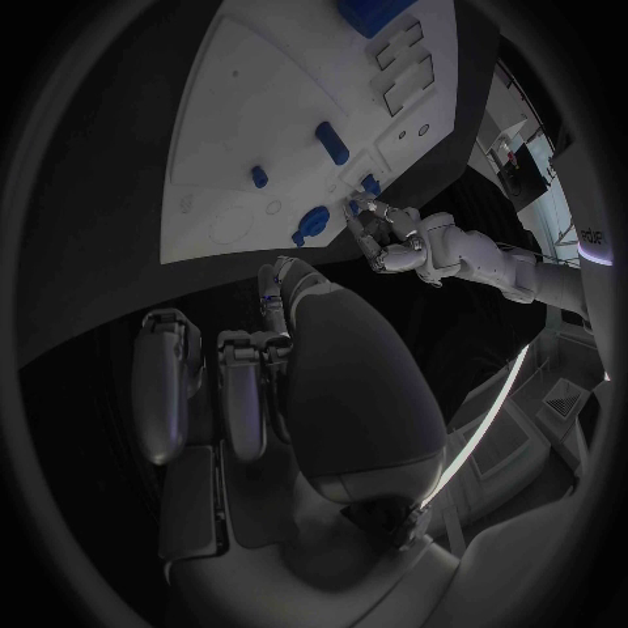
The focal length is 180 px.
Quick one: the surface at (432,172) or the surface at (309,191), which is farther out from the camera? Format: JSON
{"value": "surface at (432,172)"}
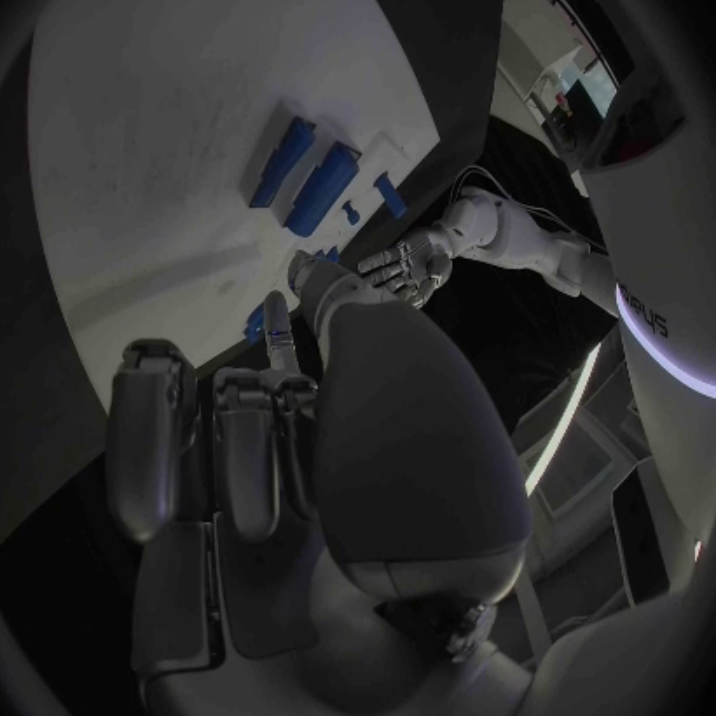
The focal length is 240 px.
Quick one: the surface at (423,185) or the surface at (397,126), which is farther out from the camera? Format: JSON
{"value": "surface at (423,185)"}
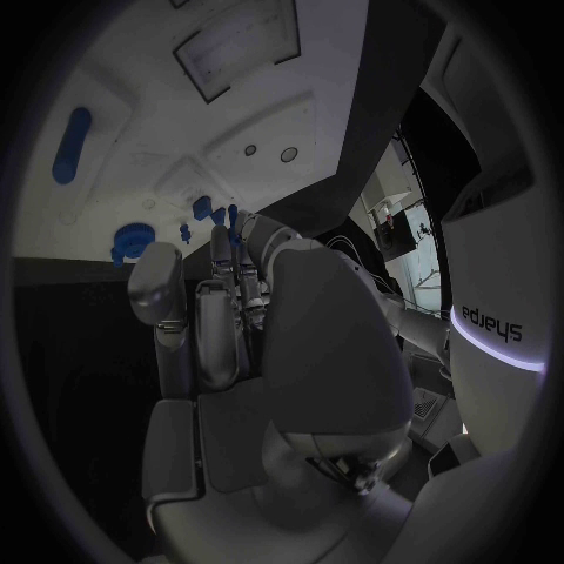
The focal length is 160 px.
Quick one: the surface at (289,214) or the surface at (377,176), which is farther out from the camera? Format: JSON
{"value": "surface at (377,176)"}
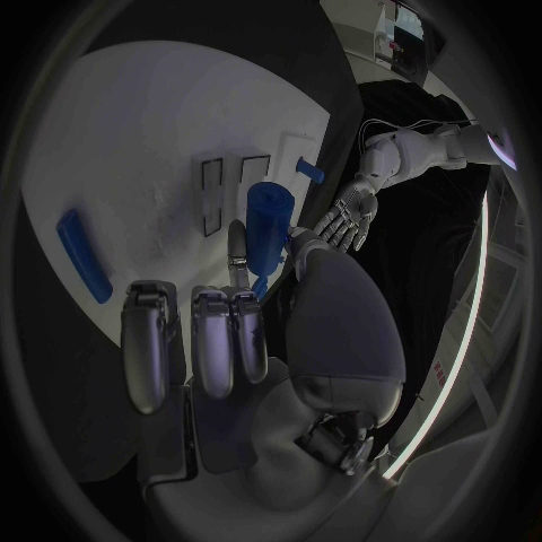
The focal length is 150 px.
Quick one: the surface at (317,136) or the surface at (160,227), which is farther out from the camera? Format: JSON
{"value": "surface at (317,136)"}
